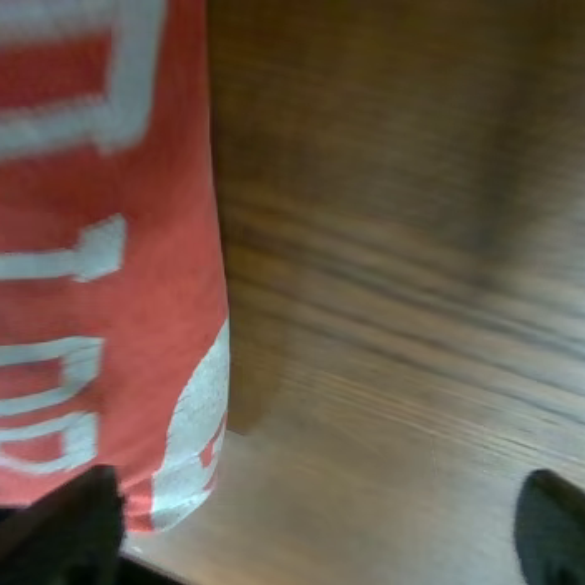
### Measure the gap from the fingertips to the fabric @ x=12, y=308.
6.6 cm.

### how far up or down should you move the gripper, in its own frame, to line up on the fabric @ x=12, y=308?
Up 2.7 cm.

